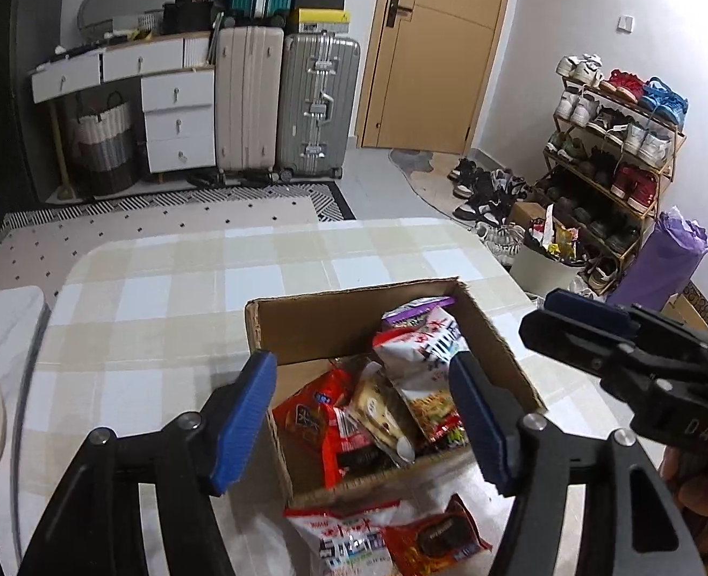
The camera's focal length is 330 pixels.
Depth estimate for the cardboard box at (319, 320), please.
~0.35 m
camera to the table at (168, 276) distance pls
~0.49 m
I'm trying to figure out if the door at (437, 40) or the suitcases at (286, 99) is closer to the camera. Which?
the suitcases
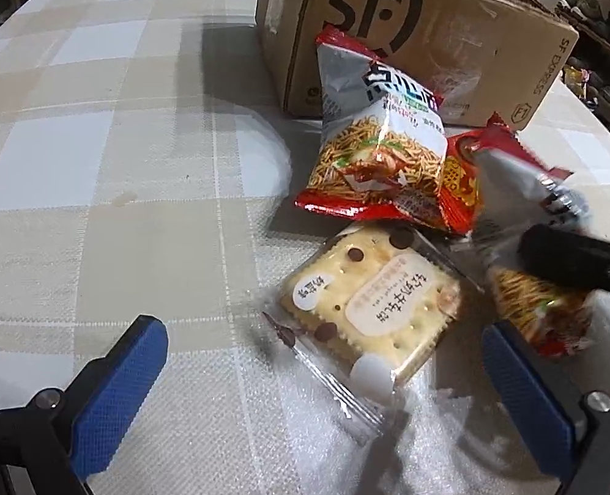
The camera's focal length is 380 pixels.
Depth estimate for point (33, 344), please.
~0.15 m
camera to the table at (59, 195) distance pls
~0.21 m
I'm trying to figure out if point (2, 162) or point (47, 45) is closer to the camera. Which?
point (2, 162)
